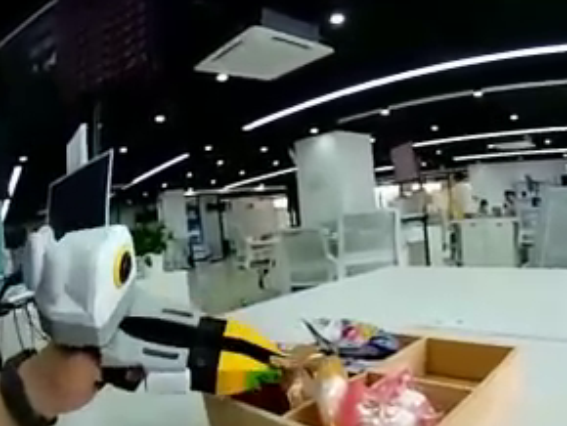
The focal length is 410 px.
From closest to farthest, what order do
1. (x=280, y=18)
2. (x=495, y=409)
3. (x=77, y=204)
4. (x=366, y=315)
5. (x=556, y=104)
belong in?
(x=495, y=409), (x=366, y=315), (x=77, y=204), (x=280, y=18), (x=556, y=104)

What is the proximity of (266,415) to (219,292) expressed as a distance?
16.516 ft

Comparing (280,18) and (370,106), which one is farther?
(370,106)

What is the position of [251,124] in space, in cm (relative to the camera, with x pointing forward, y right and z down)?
(566.3, -48.9, -123.7)

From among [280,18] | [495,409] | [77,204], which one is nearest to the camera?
[495,409]

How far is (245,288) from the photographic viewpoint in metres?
5.130

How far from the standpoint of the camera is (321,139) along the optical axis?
5710 millimetres

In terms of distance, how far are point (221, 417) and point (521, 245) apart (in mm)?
5671

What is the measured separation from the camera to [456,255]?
203.77 inches

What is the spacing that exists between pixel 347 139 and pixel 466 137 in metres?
1.673

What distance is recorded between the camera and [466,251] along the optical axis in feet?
16.915

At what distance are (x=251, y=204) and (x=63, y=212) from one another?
489.4cm

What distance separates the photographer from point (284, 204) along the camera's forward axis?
230.17 inches

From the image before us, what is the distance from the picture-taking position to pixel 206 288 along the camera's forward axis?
527.4cm

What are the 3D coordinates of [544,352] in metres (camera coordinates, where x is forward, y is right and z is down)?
(0.377, 0.293, 0.152)

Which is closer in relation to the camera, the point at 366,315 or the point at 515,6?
the point at 366,315

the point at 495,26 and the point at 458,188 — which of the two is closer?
the point at 495,26

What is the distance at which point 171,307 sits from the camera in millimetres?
322

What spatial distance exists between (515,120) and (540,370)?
584.0 cm

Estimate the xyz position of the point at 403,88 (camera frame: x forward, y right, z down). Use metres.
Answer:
(5.189, 1.484, -1.708)

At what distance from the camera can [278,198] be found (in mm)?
5867

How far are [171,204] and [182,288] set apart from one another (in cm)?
407.5

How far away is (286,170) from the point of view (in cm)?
587.8
